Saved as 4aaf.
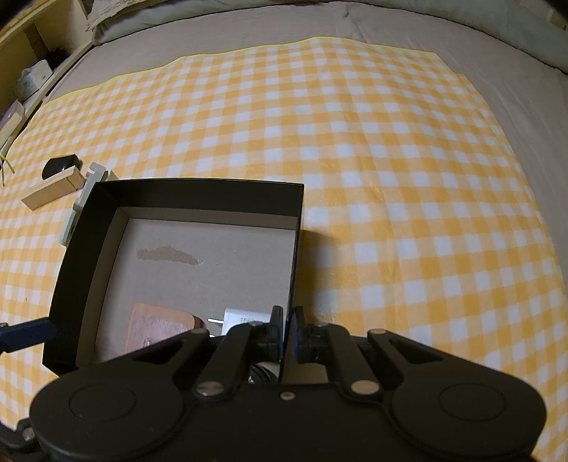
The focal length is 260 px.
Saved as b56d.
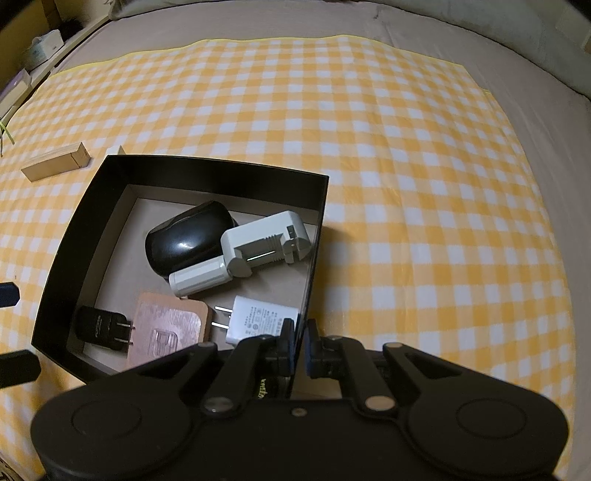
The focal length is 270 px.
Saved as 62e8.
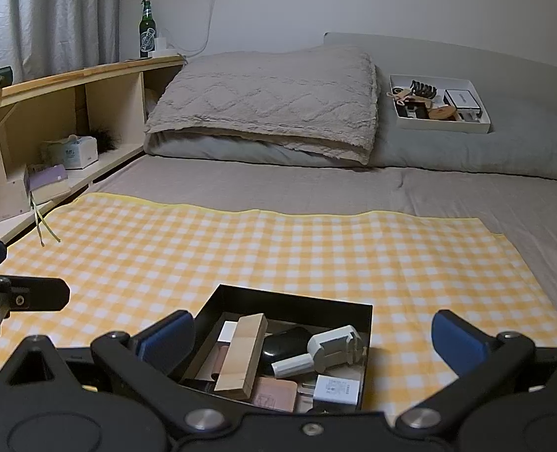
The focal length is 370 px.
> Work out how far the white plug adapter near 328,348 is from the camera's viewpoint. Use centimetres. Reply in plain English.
I'd say 40.2 cm.
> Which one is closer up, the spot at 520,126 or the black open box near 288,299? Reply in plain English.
The black open box near 288,299 is the nearer one.
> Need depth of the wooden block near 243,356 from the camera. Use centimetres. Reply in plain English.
Approximately 38.5 cm.
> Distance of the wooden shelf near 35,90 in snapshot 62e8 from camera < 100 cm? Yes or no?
yes
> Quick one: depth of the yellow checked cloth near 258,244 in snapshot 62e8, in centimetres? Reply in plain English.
The depth is 70.0 cm.
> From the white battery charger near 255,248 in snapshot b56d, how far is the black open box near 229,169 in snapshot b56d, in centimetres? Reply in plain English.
~6.4 cm
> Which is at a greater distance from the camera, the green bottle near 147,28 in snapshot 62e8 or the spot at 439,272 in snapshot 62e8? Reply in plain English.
The green bottle near 147,28 in snapshot 62e8 is the more distant one.
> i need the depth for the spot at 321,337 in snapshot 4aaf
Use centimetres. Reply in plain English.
The camera is 9.4 cm from the spot at 321,337 in snapshot 4aaf.
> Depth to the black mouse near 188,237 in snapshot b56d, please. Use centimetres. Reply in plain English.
The camera is 20.3 cm from the black mouse near 188,237 in snapshot b56d.
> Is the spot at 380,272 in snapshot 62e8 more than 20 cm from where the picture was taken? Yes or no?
yes
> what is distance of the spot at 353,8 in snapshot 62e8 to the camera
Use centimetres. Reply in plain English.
Close to 119.1 cm.
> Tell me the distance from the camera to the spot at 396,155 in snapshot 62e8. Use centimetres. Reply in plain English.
That's 106.2 cm.
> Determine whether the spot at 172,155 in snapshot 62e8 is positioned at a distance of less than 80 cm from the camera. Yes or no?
no
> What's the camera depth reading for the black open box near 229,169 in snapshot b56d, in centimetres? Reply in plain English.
19.4 cm from the camera.
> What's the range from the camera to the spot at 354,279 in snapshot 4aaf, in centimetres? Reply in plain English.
21.7 cm, roughly.
